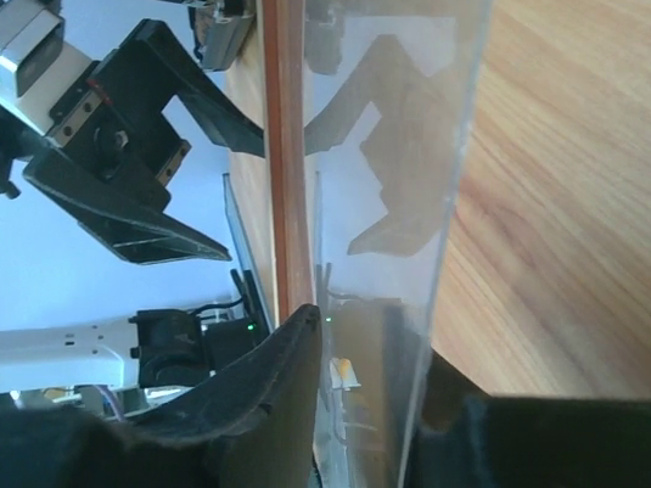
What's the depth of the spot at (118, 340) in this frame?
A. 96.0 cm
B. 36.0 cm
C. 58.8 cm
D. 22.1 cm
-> C
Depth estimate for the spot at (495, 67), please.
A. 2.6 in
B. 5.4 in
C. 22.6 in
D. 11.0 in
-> B
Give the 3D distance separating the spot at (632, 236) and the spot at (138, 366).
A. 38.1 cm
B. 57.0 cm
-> B
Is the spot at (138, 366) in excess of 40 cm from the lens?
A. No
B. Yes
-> B
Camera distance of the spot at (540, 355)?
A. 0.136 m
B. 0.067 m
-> A
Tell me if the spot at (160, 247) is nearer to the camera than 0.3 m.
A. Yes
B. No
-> B
